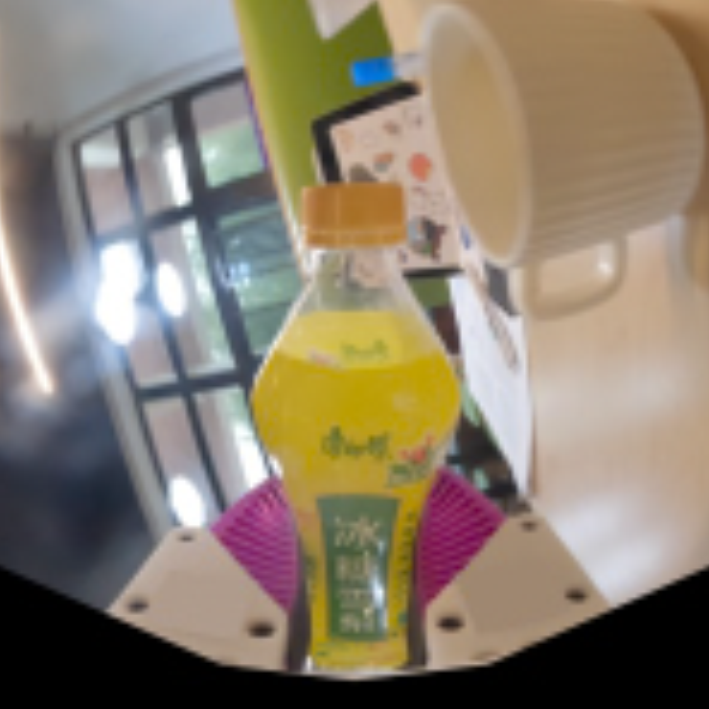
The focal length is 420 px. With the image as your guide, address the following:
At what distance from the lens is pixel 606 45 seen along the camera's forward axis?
75mm

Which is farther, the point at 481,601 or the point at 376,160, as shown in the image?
the point at 376,160

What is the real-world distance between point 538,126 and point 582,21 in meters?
0.04

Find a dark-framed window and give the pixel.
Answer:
(165, 246)

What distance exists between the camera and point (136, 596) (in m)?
0.07

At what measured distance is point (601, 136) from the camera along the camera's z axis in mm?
84

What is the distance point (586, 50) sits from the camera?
76 mm

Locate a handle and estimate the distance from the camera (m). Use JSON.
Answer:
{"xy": [577, 304], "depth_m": 0.142}

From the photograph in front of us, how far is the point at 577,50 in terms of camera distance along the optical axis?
0.250 ft

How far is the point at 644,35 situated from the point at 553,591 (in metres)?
0.15

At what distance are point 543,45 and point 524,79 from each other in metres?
0.01

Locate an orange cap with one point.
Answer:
(356, 217)

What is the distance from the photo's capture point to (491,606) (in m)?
0.07

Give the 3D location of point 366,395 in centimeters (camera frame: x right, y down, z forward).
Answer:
(0.3, 0.9, 9.1)

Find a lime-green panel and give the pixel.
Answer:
(299,16)

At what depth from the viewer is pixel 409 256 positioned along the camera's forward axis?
0.52 m

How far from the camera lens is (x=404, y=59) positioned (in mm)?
326

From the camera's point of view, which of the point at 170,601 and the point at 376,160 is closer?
the point at 170,601

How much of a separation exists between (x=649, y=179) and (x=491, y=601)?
11.9 centimetres

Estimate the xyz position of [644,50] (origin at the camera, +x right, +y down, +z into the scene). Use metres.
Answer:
(0.087, -0.085, 0.074)
